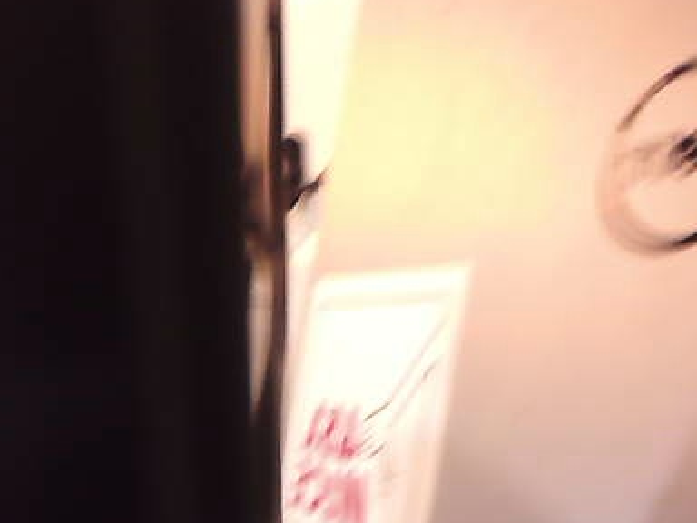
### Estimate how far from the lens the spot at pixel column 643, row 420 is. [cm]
16.4 cm

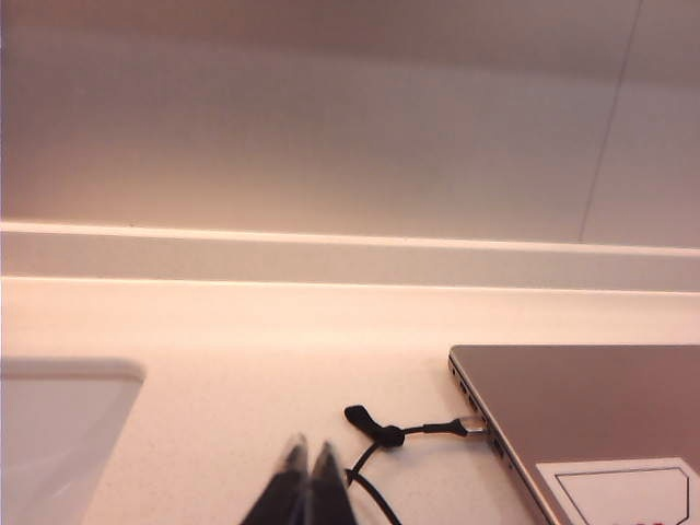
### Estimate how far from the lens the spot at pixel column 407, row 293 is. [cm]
53.6 cm

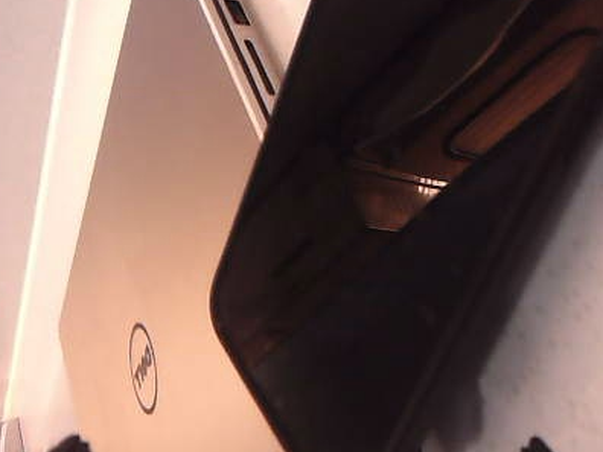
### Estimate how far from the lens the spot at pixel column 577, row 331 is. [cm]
13.4 cm

